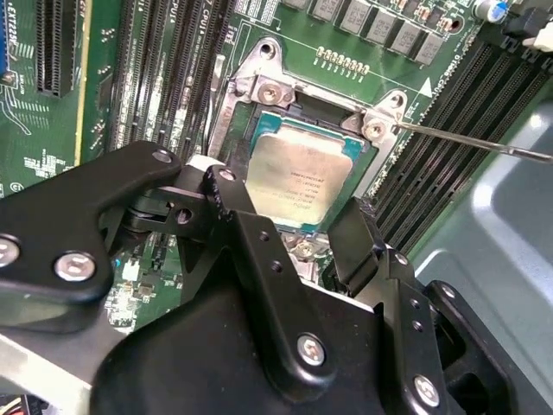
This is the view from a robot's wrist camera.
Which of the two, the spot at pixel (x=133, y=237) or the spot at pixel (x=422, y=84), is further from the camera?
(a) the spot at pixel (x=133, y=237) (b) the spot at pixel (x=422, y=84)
b
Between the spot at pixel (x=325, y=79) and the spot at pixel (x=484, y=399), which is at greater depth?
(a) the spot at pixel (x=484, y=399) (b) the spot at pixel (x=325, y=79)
b
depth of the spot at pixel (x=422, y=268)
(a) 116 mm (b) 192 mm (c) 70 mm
b
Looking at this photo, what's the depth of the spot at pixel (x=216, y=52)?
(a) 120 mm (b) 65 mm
a
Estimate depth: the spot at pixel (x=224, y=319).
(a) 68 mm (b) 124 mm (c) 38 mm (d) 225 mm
a
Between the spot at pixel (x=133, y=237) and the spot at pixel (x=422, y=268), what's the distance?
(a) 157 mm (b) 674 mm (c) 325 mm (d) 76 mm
a
